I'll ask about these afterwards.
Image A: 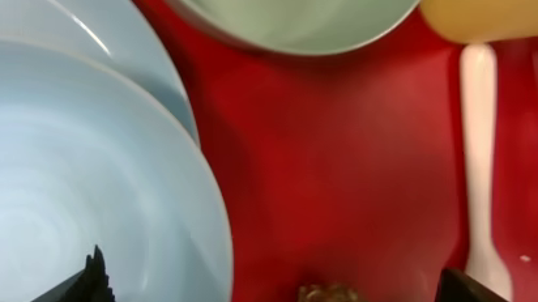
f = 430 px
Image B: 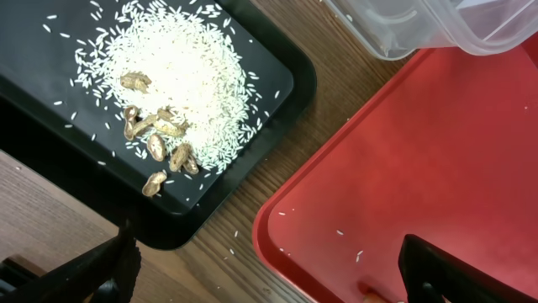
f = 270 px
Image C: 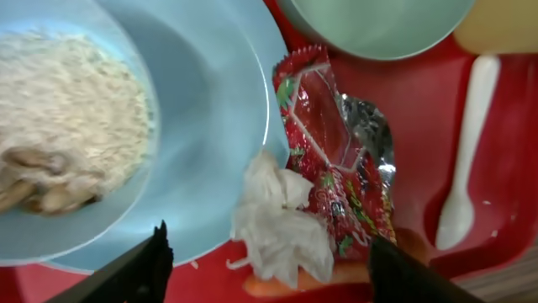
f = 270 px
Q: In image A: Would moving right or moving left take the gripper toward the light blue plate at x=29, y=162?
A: left
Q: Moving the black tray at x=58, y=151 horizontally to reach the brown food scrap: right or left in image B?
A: right
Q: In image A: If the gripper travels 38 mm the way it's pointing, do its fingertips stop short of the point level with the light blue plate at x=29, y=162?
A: yes
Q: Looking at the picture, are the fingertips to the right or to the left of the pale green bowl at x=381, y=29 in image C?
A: left
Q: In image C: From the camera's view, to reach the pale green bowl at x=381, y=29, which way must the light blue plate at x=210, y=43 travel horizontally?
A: right
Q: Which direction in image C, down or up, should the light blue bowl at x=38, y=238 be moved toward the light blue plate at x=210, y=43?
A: up
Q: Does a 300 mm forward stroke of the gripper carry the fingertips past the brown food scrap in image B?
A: yes
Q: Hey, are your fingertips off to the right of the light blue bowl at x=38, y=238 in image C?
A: yes
